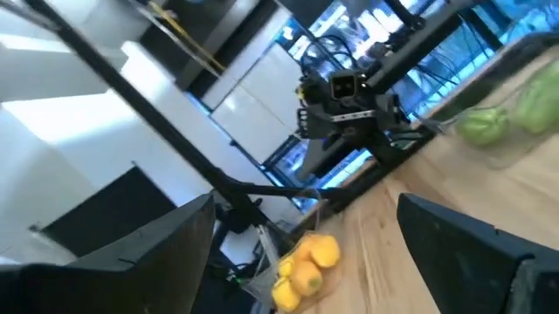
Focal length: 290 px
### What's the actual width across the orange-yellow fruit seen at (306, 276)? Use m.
0.054 metres.

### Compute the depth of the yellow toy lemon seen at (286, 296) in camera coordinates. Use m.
0.512 metres.

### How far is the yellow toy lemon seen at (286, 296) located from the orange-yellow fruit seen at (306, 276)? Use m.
0.055 metres.

